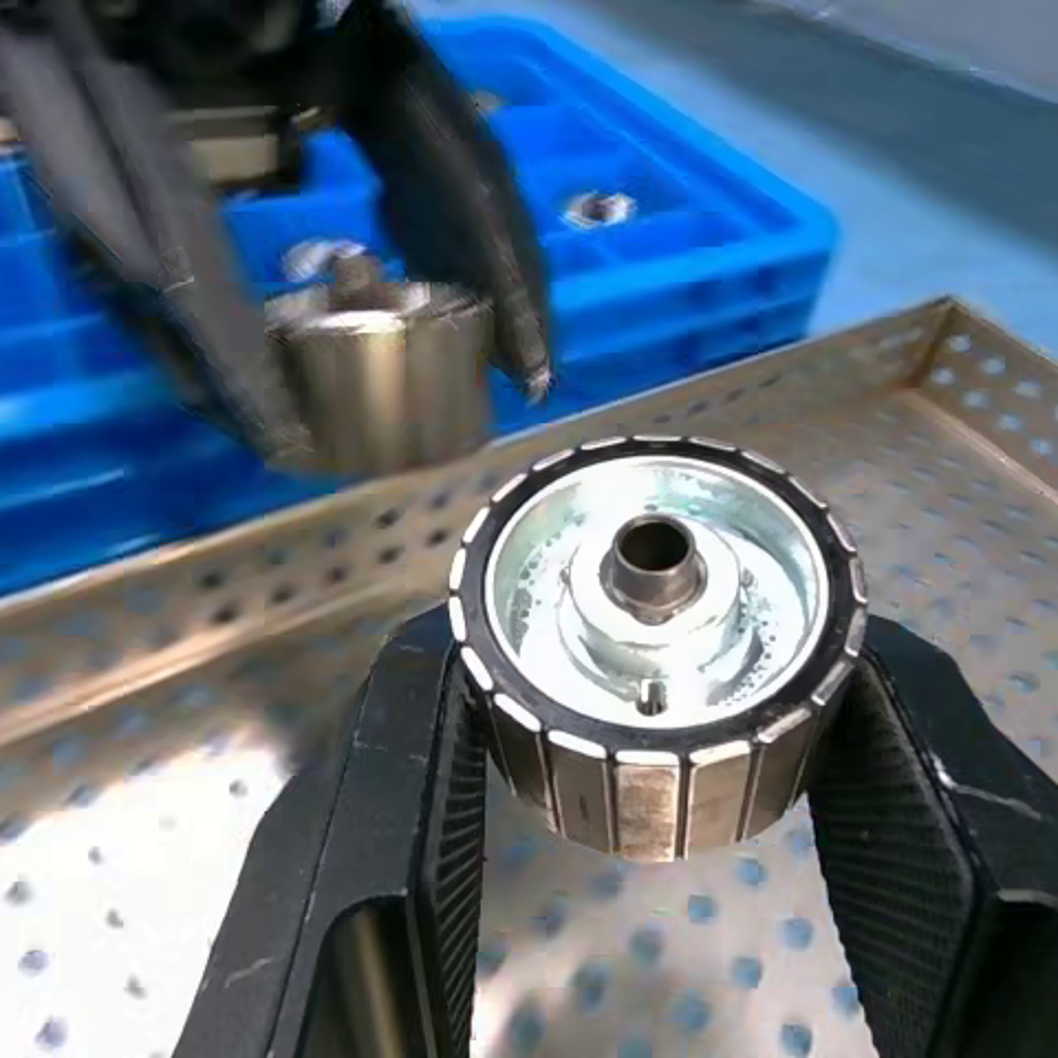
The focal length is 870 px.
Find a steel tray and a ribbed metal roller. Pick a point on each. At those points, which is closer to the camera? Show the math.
Steel tray: at (69, 750), depth ≈ 19.1 cm
Ribbed metal roller: at (657, 594), depth ≈ 7.3 cm
Comparison: 7.3 < 19.1
Closer to the camera: ribbed metal roller
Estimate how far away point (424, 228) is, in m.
0.138
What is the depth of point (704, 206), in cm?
32.3
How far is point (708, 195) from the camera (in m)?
0.323
